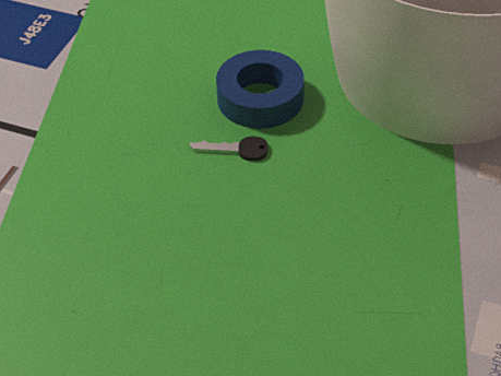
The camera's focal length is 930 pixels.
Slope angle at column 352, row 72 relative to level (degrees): 80
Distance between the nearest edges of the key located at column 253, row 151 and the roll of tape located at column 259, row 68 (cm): 1.1
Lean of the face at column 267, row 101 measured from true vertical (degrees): 89
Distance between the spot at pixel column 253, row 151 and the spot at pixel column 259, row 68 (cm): 7.2
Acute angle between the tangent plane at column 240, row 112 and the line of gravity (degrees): 0
